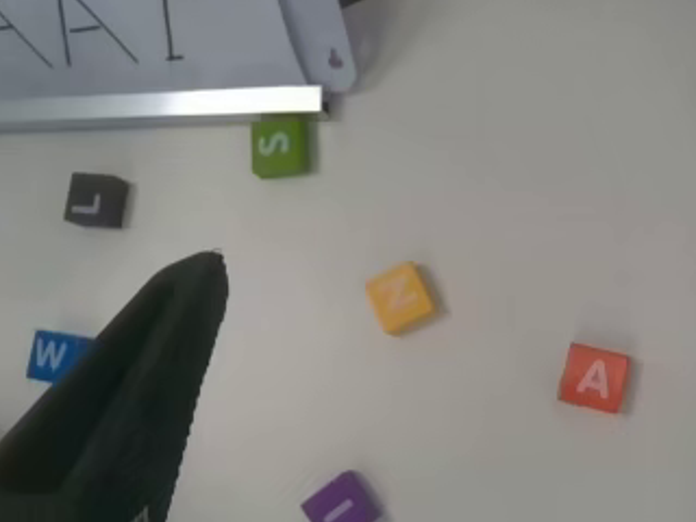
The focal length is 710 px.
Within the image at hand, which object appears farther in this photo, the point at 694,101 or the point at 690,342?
the point at 694,101

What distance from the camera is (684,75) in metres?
0.37

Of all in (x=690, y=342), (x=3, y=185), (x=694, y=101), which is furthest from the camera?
(x=3, y=185)

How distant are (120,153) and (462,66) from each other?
0.709ft

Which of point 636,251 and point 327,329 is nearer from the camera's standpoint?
point 636,251

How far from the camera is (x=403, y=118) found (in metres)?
0.41

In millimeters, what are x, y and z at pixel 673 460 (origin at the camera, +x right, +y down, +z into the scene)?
(163, 100, 331)

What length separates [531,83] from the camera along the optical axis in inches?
15.42

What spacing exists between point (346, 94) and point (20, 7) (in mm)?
181

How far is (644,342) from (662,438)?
1.94 inches

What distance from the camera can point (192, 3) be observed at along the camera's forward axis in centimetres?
38.7

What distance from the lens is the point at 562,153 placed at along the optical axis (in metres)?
0.38

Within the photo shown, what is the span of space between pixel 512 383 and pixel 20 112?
342 mm

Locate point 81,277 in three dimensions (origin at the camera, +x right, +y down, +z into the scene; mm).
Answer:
(-160, 11, 451)

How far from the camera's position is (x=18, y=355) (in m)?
0.45

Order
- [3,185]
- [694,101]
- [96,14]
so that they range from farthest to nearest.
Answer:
[3,185] > [96,14] > [694,101]

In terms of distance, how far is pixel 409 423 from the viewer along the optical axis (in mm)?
374

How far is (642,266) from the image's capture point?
1.164ft

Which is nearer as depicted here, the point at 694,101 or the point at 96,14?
the point at 694,101

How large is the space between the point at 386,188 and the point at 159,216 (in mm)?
140

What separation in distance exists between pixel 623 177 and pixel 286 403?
0.22m

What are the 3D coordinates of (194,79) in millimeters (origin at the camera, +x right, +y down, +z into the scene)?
(-86, -103, 427)

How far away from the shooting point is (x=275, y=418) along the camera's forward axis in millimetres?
397
